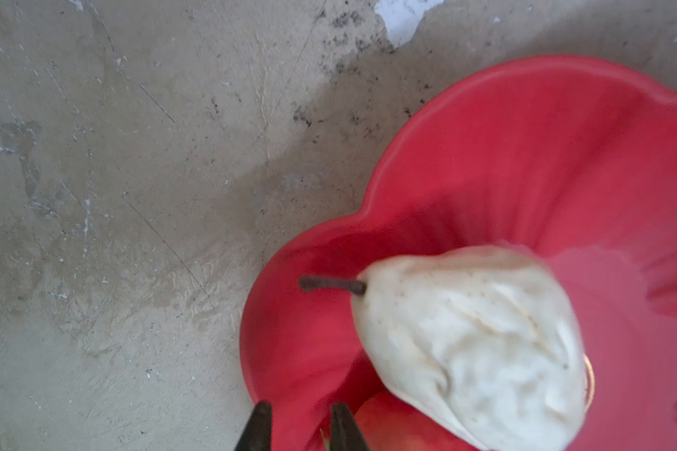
(1) If the image gets a direction arrow showing which way the gripper must move to reach the beige pear, does it point left or right?
Solution: right
(2) Which side border of the image, right or left, has more space between it and the beige pear?
Solution: left
